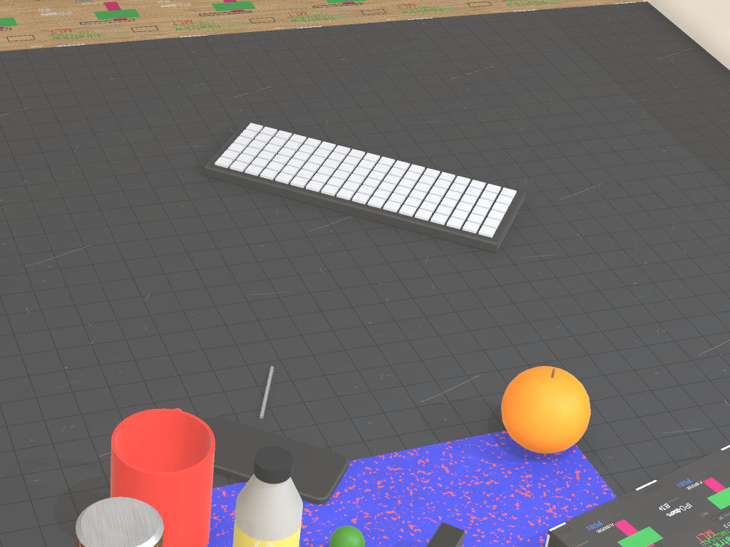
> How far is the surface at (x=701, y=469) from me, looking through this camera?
4.9 ft
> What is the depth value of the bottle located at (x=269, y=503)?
4.1 ft
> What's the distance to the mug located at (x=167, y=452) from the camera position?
4.6 ft
